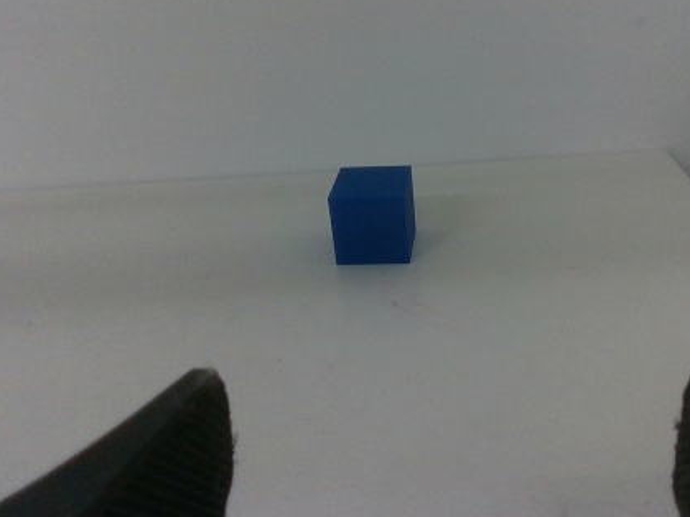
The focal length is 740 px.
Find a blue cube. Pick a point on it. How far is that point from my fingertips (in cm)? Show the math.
Where the fingertips would meet: pixel (451, 425), depth ≈ 11.9 cm
Blue cube: pixel (371, 196), depth ≈ 46.8 cm
Forward = object depth − fingertip depth = 46.8 − 11.9 = 34.9 cm
Right of the fingertips ≈ -2.9 cm
Down from the fingertips ≈ -5.0 cm
Distance = √(forward² + right² + down²) = √(34.9² + (-2.9)² + (-5.0)²) = 35.4 cm
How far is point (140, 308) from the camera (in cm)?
47.0
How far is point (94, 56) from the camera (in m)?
0.619
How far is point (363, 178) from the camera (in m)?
0.499
